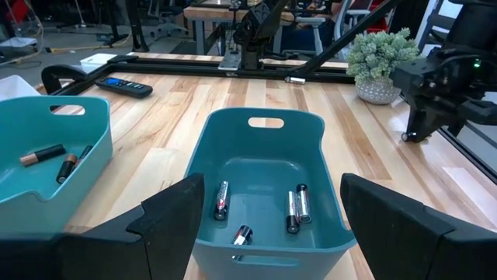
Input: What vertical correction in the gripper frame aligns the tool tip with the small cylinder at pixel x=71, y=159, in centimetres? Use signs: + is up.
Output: -7.8
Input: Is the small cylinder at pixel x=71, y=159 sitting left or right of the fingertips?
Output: left
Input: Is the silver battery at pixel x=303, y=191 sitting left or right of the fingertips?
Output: right
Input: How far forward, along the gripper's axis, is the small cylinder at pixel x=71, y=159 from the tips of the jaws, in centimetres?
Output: 20.7
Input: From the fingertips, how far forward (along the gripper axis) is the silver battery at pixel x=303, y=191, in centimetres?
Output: 16.6
